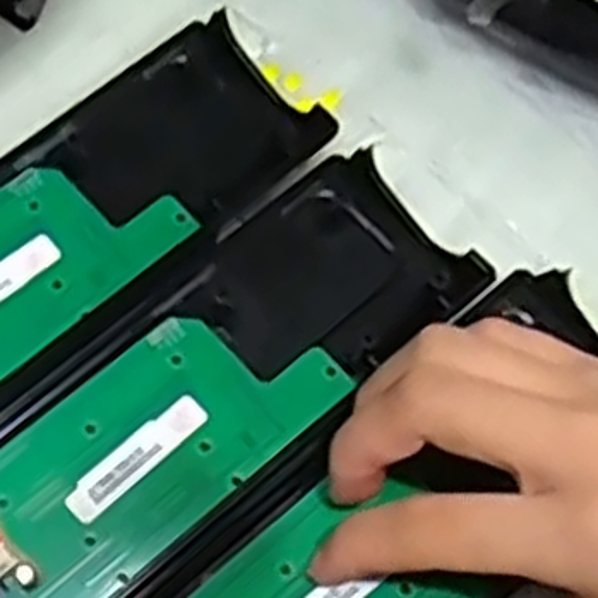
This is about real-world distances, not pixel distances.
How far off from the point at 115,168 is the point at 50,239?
33 millimetres

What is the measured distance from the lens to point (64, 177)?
1.197 feet

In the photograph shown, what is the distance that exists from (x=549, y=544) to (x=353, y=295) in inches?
4.73

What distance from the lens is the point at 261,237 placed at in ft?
1.228

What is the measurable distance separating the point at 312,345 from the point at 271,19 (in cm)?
12.4

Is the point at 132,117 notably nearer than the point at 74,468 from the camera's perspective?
No

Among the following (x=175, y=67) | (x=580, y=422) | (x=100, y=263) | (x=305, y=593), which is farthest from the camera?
(x=175, y=67)

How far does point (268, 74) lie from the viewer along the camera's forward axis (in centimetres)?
40.4

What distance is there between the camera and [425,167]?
395 millimetres

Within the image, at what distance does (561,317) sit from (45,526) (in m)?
0.170

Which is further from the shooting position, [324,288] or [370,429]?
[324,288]

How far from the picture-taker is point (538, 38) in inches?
15.79

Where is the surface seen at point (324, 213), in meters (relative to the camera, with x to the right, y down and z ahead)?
(0.008, -0.027, 0.380)

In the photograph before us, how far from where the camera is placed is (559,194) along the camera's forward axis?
39.8cm

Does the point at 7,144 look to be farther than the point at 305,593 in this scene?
Yes

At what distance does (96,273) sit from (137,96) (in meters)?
0.069

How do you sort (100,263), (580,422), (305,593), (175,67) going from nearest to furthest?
(580,422) < (305,593) < (100,263) < (175,67)

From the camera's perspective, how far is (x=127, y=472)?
32.8cm

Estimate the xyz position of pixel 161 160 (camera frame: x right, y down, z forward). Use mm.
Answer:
(-45, -45, 375)

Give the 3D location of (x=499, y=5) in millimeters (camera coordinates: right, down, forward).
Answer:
(64, -95, 399)

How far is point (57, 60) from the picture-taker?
0.398 m

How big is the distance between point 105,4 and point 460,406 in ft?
0.680

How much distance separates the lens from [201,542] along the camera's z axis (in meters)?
0.325
